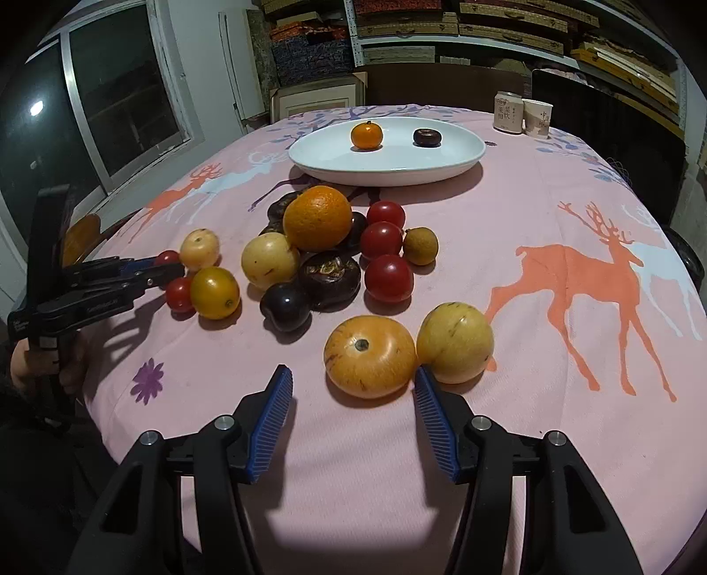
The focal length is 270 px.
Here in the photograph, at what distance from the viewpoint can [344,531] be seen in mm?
86

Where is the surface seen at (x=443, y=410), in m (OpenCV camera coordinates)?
(0.030, 0.037, 0.084)

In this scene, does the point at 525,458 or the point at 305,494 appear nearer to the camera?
the point at 525,458

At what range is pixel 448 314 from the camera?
0.115 meters

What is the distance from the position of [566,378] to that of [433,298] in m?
0.100

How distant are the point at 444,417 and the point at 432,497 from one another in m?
0.048

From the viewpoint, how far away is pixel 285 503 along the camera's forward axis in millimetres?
97

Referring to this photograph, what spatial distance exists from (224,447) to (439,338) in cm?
9.2

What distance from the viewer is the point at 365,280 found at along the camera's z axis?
0.549ft

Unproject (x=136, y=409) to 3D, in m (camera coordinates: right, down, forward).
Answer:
(-0.145, 0.071, 0.126)

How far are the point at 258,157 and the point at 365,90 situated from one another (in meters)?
1.168

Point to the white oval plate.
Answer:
(336, 163)

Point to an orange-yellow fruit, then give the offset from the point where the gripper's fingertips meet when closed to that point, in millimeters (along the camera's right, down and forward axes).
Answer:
(369, 355), offset (5, -13, -11)

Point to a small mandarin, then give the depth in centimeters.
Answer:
[366,134], 32.6 centimeters

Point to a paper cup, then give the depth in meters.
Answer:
[537,118], 0.370 meters

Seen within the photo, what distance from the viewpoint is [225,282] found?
0.168 metres

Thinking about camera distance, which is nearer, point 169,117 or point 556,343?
point 556,343

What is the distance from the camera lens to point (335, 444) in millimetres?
117

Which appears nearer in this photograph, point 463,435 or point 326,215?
point 463,435

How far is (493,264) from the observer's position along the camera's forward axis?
0.597ft

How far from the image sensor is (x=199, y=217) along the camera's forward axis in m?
0.298

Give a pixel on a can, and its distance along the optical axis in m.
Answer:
(507, 111), 0.386 m

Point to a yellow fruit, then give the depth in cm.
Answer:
(455, 342), 11.0 cm
